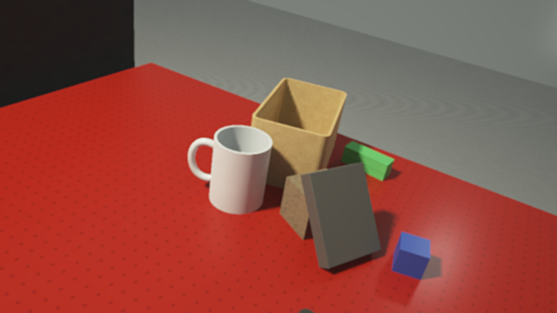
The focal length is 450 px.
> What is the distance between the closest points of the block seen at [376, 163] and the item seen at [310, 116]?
about 2.1 cm
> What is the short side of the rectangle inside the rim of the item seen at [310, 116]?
about 11.1 cm
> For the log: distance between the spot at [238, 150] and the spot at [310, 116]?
about 22.1 cm
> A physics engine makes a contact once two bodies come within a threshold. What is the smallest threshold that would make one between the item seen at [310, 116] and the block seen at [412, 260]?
about 15.0 cm
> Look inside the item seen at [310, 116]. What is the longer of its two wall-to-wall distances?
about 18.5 cm
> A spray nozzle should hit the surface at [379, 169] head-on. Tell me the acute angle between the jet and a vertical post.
about 90 degrees
